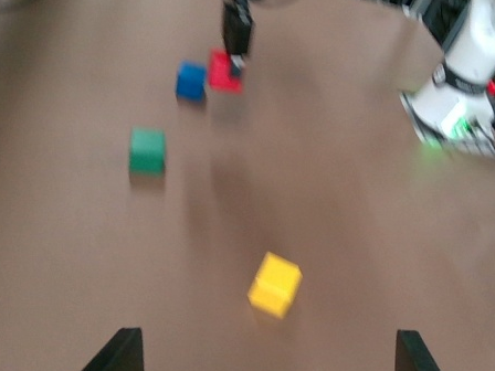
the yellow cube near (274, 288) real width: 56 mm.
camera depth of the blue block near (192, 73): 821 mm.
